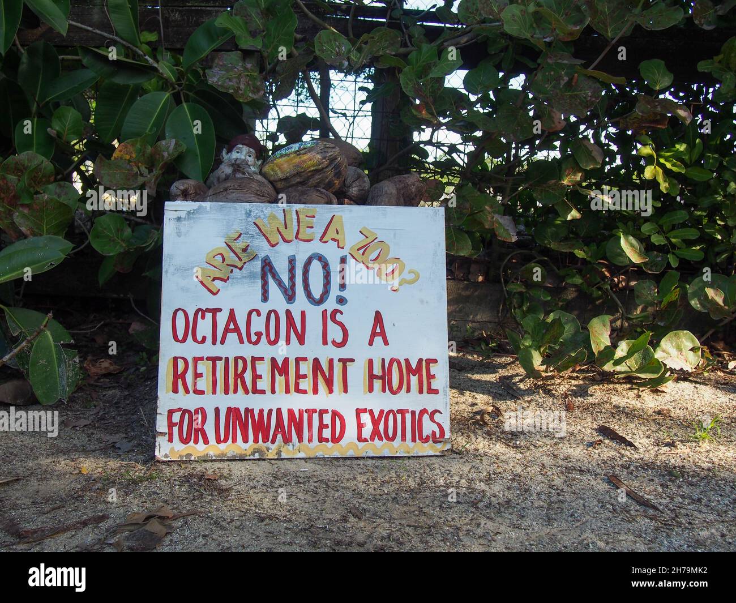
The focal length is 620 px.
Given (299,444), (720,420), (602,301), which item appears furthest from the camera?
(602,301)

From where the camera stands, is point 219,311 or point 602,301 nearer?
point 219,311

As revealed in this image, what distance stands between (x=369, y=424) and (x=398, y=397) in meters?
0.15

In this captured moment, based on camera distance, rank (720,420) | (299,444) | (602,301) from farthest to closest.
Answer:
(602,301), (720,420), (299,444)

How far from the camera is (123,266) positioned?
2732 millimetres

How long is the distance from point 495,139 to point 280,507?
1.87m

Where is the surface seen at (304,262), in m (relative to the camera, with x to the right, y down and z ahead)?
(-0.24, -0.15, 2.36)

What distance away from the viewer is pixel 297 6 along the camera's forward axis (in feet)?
10.4

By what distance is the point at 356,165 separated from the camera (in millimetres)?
2992

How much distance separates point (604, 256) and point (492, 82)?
3.78 feet

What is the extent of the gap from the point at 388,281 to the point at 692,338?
1.54m

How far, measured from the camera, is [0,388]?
105 inches

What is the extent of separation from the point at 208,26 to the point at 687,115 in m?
2.13

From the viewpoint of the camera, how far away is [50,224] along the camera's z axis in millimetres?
2537

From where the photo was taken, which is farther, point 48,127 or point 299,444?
point 48,127

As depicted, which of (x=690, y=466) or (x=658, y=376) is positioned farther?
(x=658, y=376)

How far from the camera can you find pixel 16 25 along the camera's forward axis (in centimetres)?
255

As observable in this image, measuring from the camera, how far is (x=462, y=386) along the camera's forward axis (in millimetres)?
2953

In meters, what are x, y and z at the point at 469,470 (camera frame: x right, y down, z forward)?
(0.35, 0.59, 2.18)

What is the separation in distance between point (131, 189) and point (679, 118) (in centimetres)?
250

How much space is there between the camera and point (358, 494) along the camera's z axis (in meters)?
2.00

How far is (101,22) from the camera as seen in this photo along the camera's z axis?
3125 millimetres

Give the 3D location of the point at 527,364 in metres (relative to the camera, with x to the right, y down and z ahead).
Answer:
(0.69, 0.27, 2.70)
